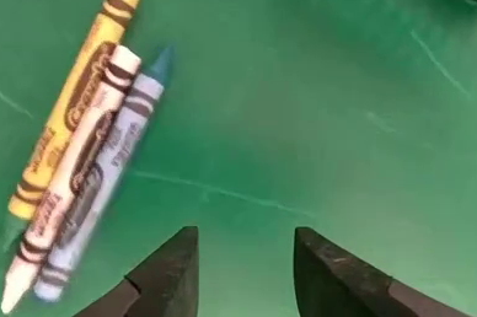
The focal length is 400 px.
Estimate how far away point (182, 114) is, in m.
0.13
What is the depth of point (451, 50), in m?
0.14
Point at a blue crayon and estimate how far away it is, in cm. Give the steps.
Position in the image: (86, 213)
Edge pixels: (43, 298), (169, 47)
Apparent size = √((169 - 43)² + (298 - 47)²) = 281 px
Actual size ≈ 9.1 cm
Distance = focal length · actual size / apparent size = 400 · 9.1 / 281 = 13.0 cm
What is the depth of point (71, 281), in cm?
13.6
